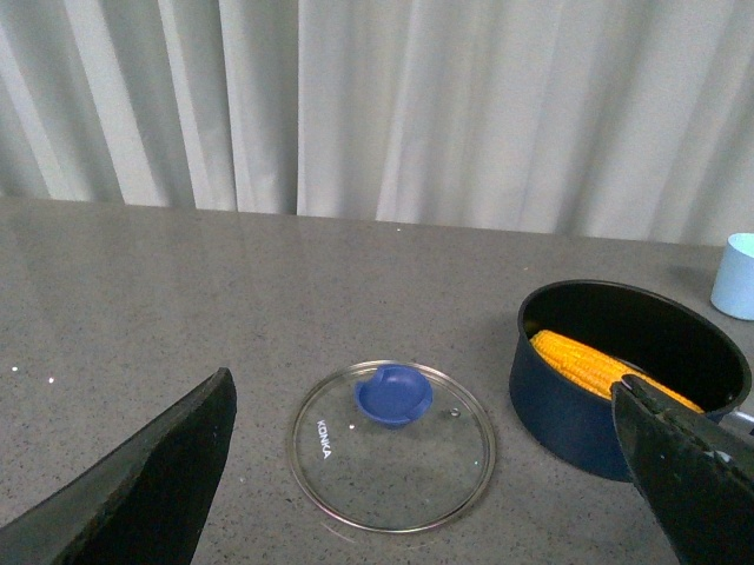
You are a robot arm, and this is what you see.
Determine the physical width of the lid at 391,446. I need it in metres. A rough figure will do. About 0.17 metres.
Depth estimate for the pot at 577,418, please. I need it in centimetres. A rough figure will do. Its depth is about 34 centimetres.
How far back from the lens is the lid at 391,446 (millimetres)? Approximately 381 millimetres.
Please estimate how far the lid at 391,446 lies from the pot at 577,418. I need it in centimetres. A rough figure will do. It comes to 14 centimetres.
